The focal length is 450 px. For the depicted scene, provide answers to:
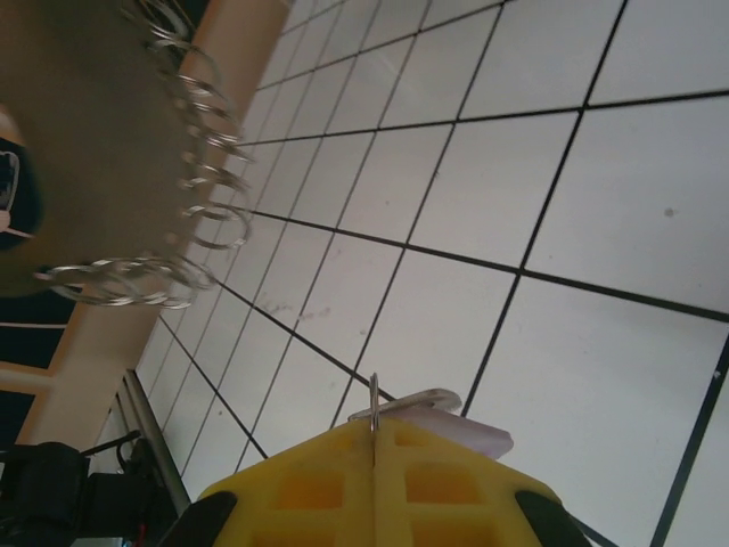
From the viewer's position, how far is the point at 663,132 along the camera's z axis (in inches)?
8.46

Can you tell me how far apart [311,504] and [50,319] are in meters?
0.783

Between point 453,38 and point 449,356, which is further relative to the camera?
point 453,38

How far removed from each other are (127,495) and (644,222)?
1.747ft

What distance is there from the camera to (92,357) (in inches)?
28.88

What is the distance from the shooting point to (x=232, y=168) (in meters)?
0.692

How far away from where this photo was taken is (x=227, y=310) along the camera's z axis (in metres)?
0.532

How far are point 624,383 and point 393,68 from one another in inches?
13.78

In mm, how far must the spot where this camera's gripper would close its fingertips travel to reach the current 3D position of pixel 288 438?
288

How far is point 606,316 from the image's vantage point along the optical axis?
20.7cm

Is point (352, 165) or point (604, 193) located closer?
point (604, 193)

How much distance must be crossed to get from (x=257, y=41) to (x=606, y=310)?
77.3cm

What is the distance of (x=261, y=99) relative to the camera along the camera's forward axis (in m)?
0.703

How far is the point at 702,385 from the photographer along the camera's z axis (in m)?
0.171

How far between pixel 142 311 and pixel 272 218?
1.259ft

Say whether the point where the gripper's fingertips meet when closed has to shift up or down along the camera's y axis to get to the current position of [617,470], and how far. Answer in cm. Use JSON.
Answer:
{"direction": "down", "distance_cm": 4.4}

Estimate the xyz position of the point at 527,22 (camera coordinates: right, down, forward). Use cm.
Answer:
(11.4, -17.8, 31.1)

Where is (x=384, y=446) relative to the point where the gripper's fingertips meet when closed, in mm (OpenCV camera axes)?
(1, -6, -16)

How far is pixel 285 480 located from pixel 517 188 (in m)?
0.241

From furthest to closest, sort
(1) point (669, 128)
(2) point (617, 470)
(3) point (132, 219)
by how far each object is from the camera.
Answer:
(1) point (669, 128) → (2) point (617, 470) → (3) point (132, 219)

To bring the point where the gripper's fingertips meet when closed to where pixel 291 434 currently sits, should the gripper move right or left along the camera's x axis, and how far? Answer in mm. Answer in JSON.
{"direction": "left", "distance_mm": 60}

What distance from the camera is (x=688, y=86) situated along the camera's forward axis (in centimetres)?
21.3

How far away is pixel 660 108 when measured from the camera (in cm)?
22.0

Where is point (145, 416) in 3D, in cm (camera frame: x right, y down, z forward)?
(-30.2, 19.1, 61.6)

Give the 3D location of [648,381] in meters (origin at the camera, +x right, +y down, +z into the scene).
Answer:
(0.118, 0.043, 0.185)

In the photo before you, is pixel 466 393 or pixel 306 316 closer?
pixel 466 393

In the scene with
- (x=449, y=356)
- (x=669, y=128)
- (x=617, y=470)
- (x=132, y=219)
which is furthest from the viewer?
(x=449, y=356)
